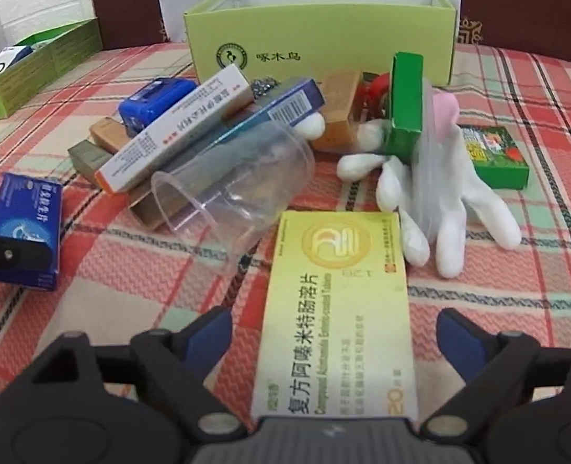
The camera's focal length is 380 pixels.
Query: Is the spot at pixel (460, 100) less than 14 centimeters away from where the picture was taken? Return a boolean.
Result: false
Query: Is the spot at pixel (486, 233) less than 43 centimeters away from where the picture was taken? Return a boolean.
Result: true
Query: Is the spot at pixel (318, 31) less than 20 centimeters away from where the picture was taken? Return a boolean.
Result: false
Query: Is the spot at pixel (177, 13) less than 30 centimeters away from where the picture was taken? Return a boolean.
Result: false
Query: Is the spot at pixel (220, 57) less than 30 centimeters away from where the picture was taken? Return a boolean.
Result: false
